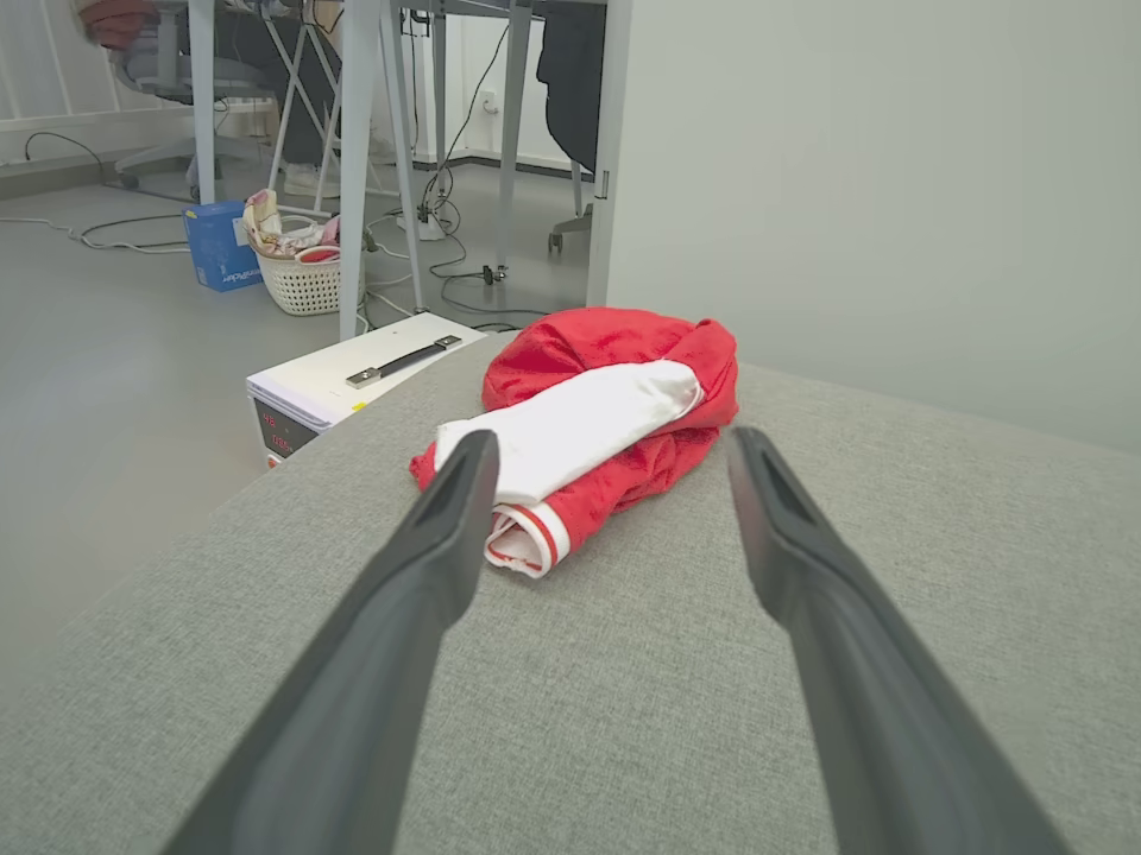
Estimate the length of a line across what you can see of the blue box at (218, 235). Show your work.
Real size ≈ 20.4 cm
Endpoints: (211, 204), (232, 289)
Apparent size = √((232 - 211)² + (289 - 204)²) = 88 px
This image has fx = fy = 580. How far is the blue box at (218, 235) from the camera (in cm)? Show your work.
Distance = focal length × real size / apparent size = 580 × 20.4 / 88 = 134.5 cm
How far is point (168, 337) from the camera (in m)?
1.27
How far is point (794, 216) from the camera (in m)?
0.64
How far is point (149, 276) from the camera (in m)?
1.55
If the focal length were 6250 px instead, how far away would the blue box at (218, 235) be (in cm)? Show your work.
Distance = focal length × real size / apparent size = 6250 × 20.4 / 88 = 1448.9 cm
